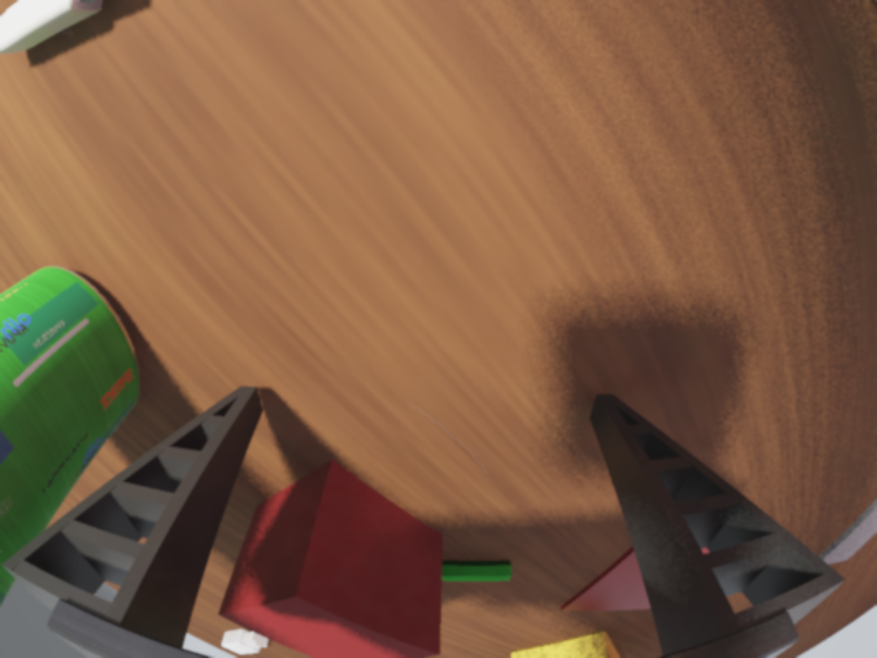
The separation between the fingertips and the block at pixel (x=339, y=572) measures 0.049m.
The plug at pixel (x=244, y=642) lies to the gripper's left.
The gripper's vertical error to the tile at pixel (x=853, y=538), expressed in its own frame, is 0.144m down.
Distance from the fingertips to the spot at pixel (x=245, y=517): 0.094m.
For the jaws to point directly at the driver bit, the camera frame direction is down.
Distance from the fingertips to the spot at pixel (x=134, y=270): 0.083m.
